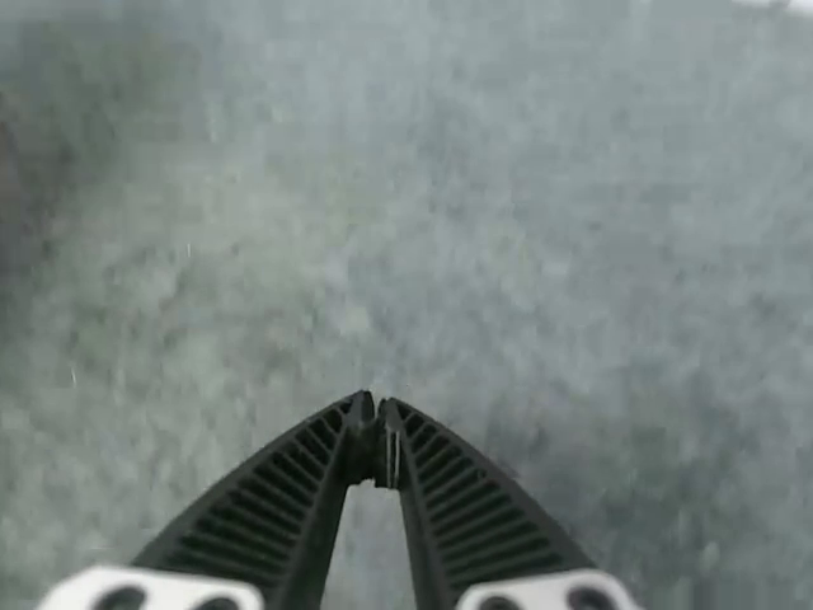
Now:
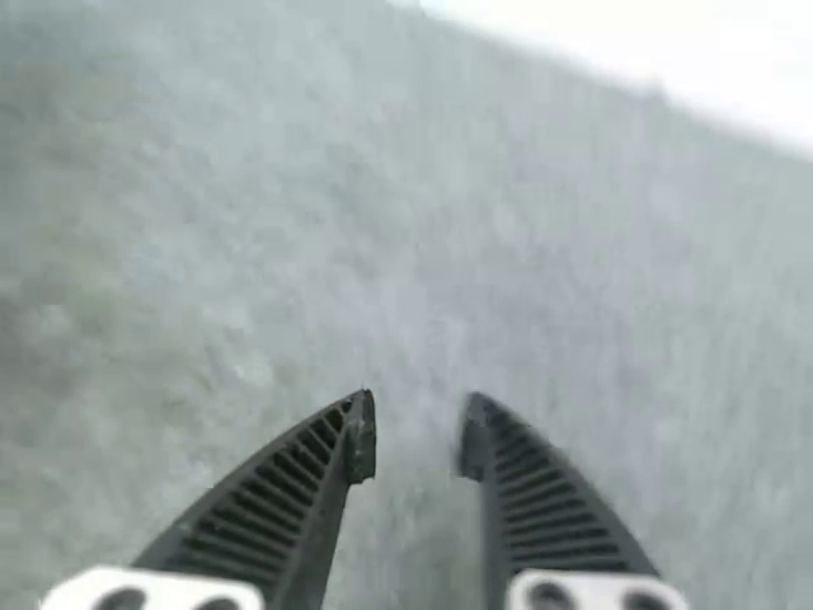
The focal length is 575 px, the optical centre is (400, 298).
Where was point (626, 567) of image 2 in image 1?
on the gripper
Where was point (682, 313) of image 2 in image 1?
out of view
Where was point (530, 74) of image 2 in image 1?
out of view
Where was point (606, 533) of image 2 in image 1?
on the gripper
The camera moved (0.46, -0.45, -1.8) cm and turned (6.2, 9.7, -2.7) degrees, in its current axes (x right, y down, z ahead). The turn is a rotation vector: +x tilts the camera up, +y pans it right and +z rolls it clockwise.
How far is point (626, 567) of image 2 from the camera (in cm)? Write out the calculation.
Same point in image 1: it moves with the camera, so can't triangulate
Depth by eye ≈ 8.0 cm
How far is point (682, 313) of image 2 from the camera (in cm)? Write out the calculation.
Same point in image 1: out of view, so can't triangulate
Depth by eye ≈ 29.3 cm
